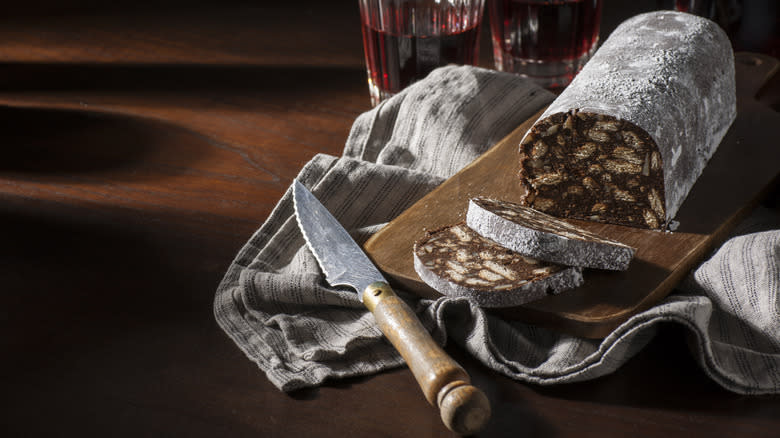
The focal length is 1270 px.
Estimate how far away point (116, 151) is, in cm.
98.9
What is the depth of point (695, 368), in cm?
73.0
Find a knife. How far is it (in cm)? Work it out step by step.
Position in the image: (391, 316)
Edge pixels: (293, 182), (479, 428)
Size in the image = sqrt((479 - 293)^2 + (428 - 182)^2) = 308 px
True size: about 17.5 cm
Depth = focal length * true size / size in the image = 1270 * 17.5 / 308 = 72.2 cm
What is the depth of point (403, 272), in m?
0.801
